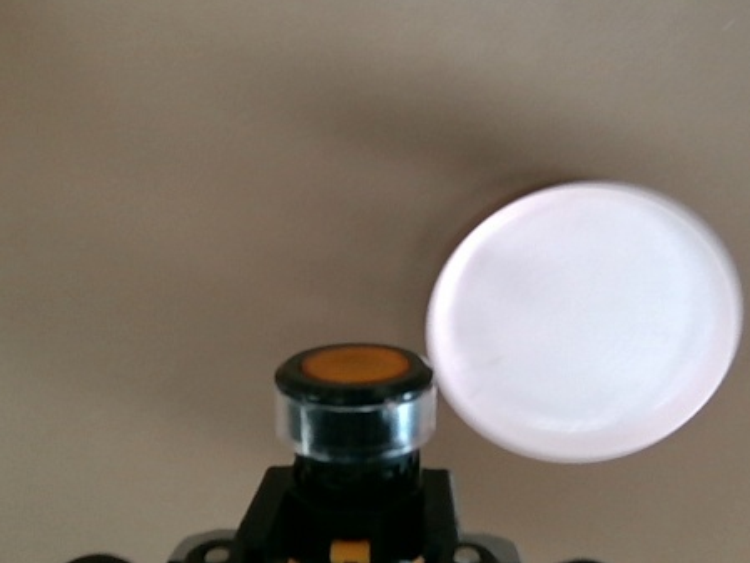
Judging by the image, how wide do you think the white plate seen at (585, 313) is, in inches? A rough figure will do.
Maybe 8 inches.
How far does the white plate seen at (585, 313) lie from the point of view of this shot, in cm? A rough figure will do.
Somewhere near 40 centimeters.
